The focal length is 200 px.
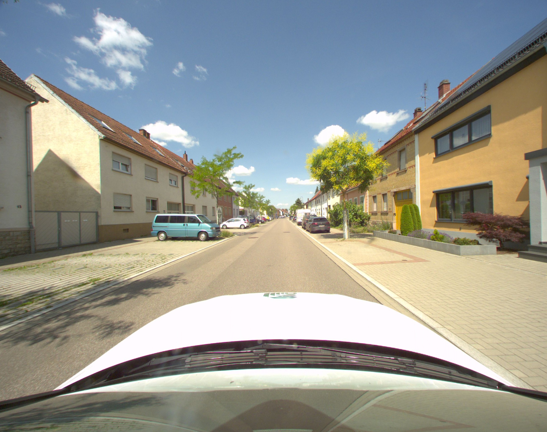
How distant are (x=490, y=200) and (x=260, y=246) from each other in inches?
405

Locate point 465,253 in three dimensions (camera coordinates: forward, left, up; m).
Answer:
(6.71, -6.15, -1.26)

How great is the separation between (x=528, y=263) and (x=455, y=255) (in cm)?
156

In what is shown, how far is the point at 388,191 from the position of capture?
1702cm

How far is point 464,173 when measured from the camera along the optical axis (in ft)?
31.8

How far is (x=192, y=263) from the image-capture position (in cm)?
690

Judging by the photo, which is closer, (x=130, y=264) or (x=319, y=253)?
(x=130, y=264)

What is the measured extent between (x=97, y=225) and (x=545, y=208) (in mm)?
20870

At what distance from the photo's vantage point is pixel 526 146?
283 inches

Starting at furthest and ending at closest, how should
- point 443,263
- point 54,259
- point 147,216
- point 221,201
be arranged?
point 221,201 → point 147,216 → point 54,259 → point 443,263

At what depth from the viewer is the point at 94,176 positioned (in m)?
13.4

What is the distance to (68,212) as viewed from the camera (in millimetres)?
11529

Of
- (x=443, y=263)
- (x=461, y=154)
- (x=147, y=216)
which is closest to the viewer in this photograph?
(x=443, y=263)

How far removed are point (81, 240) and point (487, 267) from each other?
61.0 feet

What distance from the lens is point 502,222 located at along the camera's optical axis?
22.6 feet

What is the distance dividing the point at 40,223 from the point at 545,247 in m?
19.8

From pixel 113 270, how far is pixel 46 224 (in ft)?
27.8

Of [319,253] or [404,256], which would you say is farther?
[319,253]

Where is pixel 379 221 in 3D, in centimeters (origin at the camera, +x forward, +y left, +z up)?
(1875, -939, -60)

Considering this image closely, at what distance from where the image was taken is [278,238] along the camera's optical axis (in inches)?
600

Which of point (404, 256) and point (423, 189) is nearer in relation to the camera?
point (404, 256)

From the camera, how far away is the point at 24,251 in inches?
365

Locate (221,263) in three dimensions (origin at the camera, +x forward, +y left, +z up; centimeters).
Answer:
(684, 186, -160)
